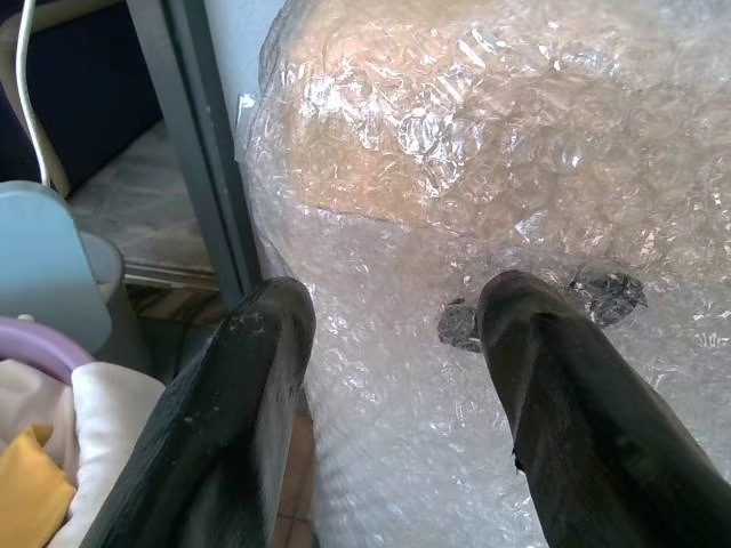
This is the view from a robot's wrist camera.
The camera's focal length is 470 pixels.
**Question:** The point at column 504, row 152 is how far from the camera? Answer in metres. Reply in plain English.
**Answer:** The point at column 504, row 152 lies at roughly 0.103m from the camera.

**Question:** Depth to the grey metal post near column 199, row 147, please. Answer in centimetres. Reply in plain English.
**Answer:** The depth of the grey metal post near column 199, row 147 is 73.4cm.

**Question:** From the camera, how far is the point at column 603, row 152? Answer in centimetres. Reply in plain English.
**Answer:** The distance between the lens and the point at column 603, row 152 is 10.2cm.

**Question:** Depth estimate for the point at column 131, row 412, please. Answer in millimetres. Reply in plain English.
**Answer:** The point at column 131, row 412 sits 286mm from the camera.

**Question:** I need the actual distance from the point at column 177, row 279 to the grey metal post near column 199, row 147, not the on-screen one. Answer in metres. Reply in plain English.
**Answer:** Measured point to point, the point at column 177, row 279 and the grey metal post near column 199, row 147 are 0.381m apart.

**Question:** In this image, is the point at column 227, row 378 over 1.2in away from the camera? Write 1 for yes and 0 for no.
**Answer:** 1

